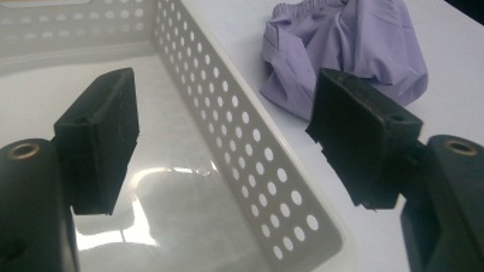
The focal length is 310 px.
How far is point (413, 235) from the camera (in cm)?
6.9
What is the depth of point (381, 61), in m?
0.25
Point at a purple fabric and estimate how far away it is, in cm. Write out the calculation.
Location: (343, 31)
Endpoints: (271, 72), (410, 26)
Size in pixels = √((410 - 271)² + (72 - 26)²) = 146 px
True size ≈ 14.4 cm
Depth = focal length × true size / size in pixels = 310 × 14.4 / 146 = 30.6 cm
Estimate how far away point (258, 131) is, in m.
0.19
